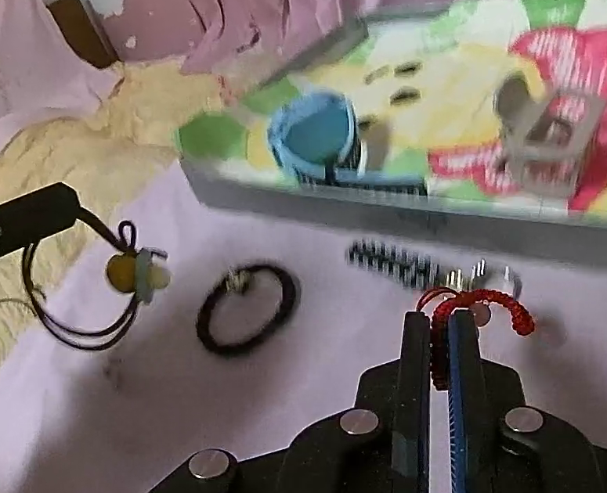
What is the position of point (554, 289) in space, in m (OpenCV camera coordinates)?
(0.100, 0.019, 0.176)

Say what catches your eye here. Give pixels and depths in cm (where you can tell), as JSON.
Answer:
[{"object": "black-and-white beaded chain", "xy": [393, 263]}, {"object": "black bracelet", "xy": [247, 305]}, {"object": "blue watch", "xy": [312, 138], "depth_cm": 28.8}, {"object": "grey tray", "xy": [582, 233], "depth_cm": 15.6}, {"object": "brown cord necklace", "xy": [136, 271]}, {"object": "red string bracelet", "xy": [471, 298]}]

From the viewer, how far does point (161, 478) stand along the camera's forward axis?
0.188 meters

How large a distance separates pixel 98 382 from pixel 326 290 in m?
0.141

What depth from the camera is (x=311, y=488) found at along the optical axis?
0.218 ft

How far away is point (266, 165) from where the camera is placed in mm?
322

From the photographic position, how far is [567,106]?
0.207 m

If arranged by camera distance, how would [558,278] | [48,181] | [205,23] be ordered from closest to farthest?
[558,278] < [48,181] < [205,23]

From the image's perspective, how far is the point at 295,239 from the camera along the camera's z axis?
26.3 cm

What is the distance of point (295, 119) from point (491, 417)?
22.8cm

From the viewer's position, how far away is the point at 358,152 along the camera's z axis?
0.891 feet

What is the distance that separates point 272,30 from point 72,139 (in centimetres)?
83.7

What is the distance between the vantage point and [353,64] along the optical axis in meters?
0.402

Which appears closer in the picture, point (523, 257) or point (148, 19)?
point (523, 257)

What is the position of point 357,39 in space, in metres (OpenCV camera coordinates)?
(0.045, -0.194, 0.423)

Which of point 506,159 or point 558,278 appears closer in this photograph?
point 558,278

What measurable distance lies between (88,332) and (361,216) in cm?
18.6

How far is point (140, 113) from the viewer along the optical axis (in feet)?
5.454
